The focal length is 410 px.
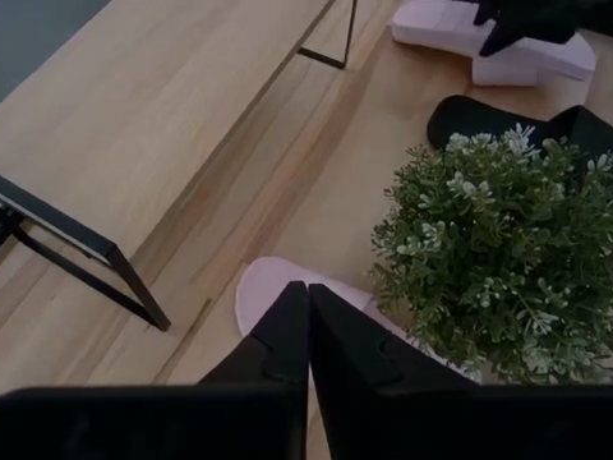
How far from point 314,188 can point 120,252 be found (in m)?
0.267

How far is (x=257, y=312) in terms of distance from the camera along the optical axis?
39.6 centimetres

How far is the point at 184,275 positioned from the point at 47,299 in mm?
146

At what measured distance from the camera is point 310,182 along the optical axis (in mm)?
494

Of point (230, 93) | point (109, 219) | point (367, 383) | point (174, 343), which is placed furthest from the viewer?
point (174, 343)

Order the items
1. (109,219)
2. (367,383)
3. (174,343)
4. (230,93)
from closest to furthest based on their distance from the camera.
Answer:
(367,383) < (109,219) < (230,93) < (174,343)

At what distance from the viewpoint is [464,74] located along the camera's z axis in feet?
1.911

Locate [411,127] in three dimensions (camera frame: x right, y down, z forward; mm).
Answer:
(132, -130, 538)

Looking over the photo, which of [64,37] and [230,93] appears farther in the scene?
[64,37]

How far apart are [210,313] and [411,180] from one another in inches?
9.35

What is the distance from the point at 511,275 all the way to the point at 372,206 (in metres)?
0.238

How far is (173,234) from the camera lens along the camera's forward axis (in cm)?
45.4

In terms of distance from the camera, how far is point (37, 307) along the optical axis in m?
0.409

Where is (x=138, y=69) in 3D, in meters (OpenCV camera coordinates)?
(-0.154, -0.147, 0.366)

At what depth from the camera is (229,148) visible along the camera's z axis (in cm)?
50.9

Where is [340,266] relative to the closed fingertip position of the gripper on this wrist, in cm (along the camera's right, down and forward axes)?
(3.5, 1.9, 34.0)

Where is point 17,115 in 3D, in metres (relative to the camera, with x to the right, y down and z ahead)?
(-0.252, -0.100, 0.338)

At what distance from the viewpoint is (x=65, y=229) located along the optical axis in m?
0.262

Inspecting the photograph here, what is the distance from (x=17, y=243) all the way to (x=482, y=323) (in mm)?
470

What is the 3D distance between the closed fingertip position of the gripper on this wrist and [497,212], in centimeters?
18.1

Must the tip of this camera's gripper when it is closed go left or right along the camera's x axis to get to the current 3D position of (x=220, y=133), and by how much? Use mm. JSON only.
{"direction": "left", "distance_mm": 72}

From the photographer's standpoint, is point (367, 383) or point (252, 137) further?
point (252, 137)

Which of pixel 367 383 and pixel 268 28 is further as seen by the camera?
pixel 268 28

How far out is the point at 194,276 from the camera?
43.5 cm

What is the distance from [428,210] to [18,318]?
16.24 inches

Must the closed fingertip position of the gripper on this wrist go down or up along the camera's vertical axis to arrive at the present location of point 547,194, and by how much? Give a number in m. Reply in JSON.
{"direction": "up", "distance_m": 0.040}

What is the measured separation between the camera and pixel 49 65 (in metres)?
0.364
